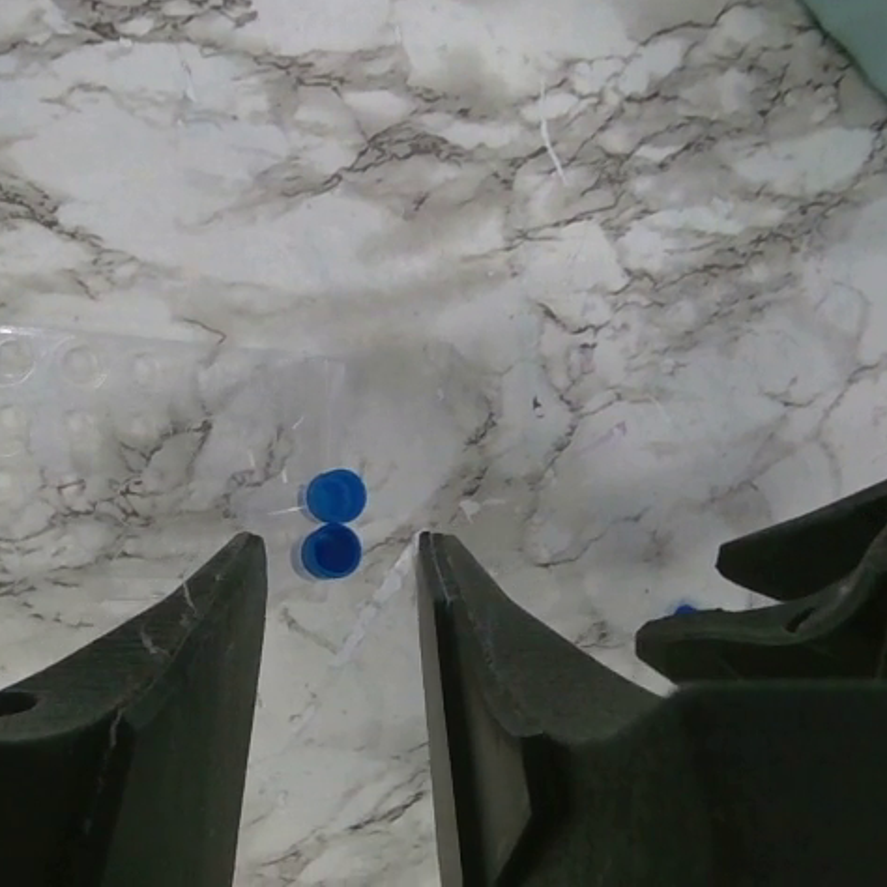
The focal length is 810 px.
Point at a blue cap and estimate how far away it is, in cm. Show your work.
Location: (335, 493)
Edges: (305, 495), (365, 495)
Span in the image = 365 − 305 = 60 px
Physical span ≈ 1.4 cm
Depth = focal length × physical span / span in the image = 810 × 1.4 / 60 = 18.9 cm
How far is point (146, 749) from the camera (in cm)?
7.3
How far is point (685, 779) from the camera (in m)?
0.038
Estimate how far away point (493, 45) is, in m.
0.287
